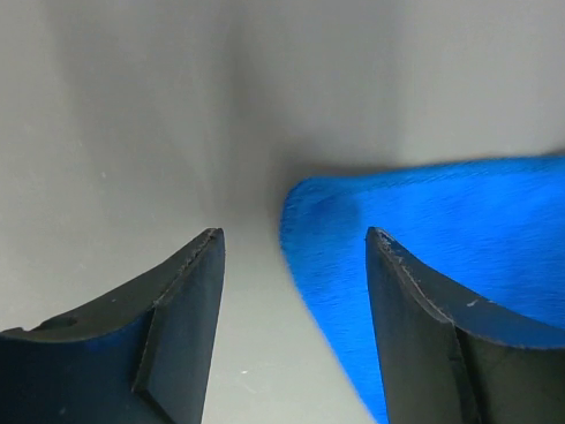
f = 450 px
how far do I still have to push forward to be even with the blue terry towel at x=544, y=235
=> 1.8 centimeters forward.
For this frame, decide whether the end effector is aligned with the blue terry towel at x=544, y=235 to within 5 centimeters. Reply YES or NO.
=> NO
